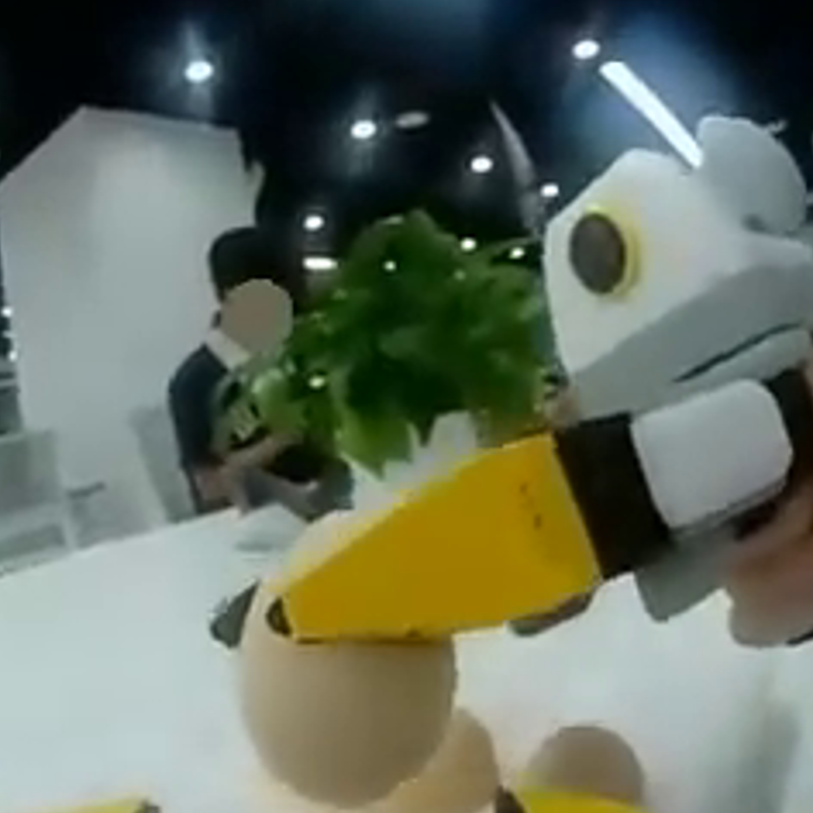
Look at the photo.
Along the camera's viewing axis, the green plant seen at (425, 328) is 0.68 m out.
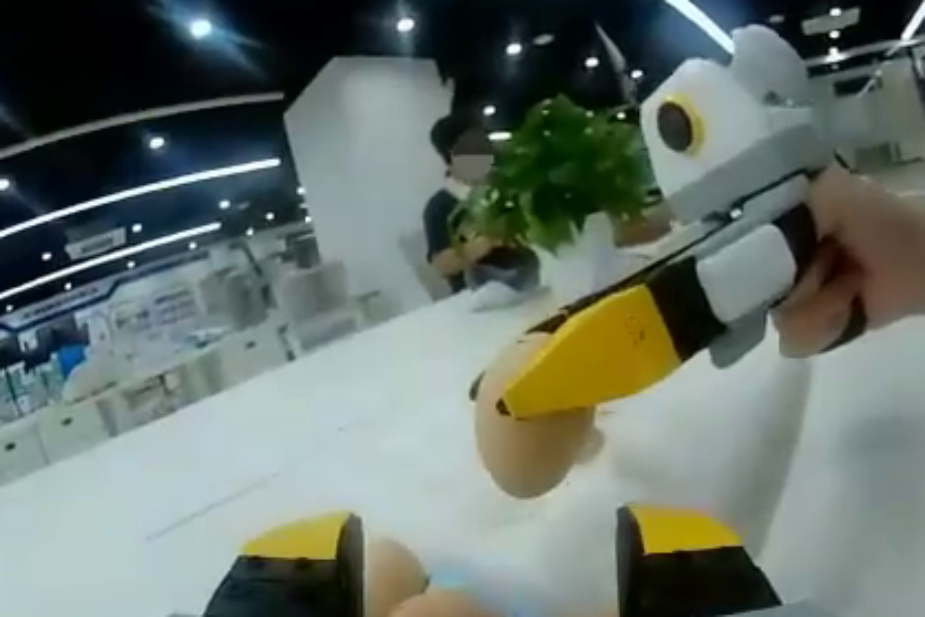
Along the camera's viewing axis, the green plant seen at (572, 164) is 0.71 m out.
